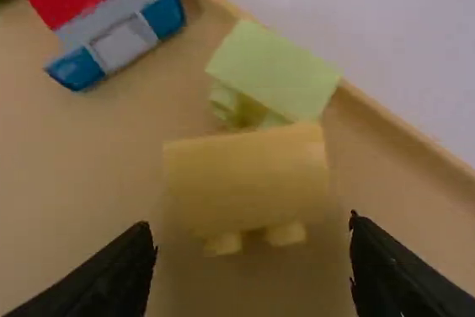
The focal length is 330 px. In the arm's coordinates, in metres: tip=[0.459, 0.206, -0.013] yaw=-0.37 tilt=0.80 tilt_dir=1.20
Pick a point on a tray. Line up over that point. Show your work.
Tray: pixel (24, 182)
Spot straight below the gripper: (252, 237)
Offset right in the picture ~ -0.075 m
Offset up in the picture ~ 0.017 m
Picture right, in the arm's axes = (cos(yaw), sin(yaw)) = (cos(-0.37), sin(-0.37)) = (0.932, -0.362)
Picture up, in the arm's axes = (-sin(yaw), cos(yaw)) = (0.362, 0.932)
Move = offset right * picture right + offset up * picture up = -0.075 * (0.932, -0.362) + 0.017 * (0.362, 0.932) = (-0.064, 0.043) m
Target = tip + move = (0.459, 0.206) + (-0.064, 0.043) = (0.395, 0.249) m
Length of the move = sqrt((-0.064)**2 + 0.043**2) = 0.077 m
Already lined up (within 0.02 m)? 0.077 >= 0.02, so no
